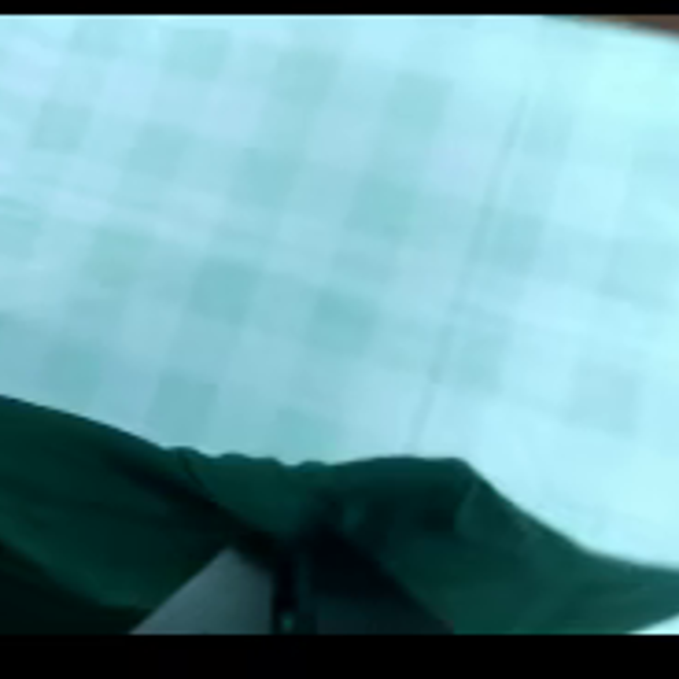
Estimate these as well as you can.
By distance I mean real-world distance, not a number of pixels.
* **d(the spot at pixel (308, 607), the spot at pixel (481, 197)):** 41.8cm
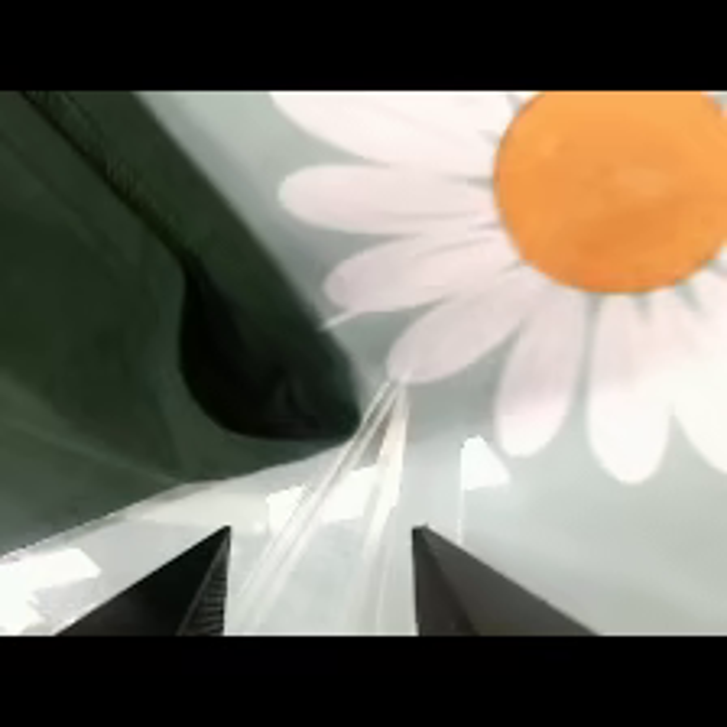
* **d(the spot at pixel (436, 550), the spot at pixel (251, 225)):** 8.7cm
